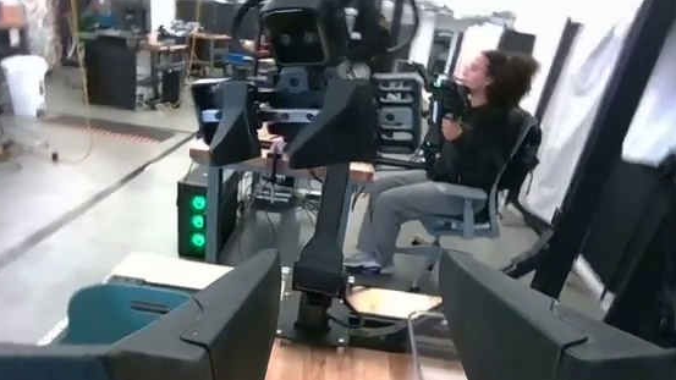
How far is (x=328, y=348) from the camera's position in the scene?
0.668 m

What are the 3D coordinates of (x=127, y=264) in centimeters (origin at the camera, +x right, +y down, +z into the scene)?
(-43.8, 15.5, 80.6)

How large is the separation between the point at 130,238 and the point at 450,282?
2803 millimetres

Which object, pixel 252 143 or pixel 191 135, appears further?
pixel 191 135

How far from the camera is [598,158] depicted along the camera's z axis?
55.8cm

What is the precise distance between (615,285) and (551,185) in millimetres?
1028

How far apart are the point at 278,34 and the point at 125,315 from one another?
478 mm

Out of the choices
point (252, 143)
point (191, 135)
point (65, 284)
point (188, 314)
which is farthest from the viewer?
point (191, 135)

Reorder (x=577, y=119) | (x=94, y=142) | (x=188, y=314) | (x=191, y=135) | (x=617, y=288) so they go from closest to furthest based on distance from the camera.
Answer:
(x=188, y=314)
(x=617, y=288)
(x=577, y=119)
(x=94, y=142)
(x=191, y=135)

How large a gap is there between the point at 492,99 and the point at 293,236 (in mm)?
1424

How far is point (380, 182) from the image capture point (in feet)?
8.016

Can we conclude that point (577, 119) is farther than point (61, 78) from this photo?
No

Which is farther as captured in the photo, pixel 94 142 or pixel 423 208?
pixel 94 142

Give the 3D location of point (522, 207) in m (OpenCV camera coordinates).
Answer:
(1.694, 0.159, 3.661)

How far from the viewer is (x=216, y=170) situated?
176.4 cm

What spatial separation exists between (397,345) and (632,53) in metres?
0.548

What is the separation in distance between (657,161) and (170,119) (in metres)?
5.162

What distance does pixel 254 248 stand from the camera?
235.5 centimetres

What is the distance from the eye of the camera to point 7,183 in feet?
9.675

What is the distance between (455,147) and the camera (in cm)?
209.6

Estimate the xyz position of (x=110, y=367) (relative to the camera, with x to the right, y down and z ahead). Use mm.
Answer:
(-20, 16, 34)

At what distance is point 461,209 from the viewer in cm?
224.3

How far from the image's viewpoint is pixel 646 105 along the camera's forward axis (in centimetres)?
260.6
